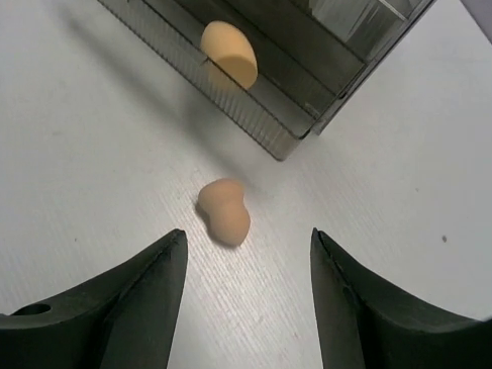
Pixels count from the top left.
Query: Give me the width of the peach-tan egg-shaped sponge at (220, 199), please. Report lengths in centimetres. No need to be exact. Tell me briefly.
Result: I'd say 3 centimeters.
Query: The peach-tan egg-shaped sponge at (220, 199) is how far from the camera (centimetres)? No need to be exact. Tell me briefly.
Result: Roughly 32 centimeters.
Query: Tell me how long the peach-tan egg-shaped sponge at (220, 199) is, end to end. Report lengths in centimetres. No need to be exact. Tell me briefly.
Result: Around 6 centimeters, longest side.
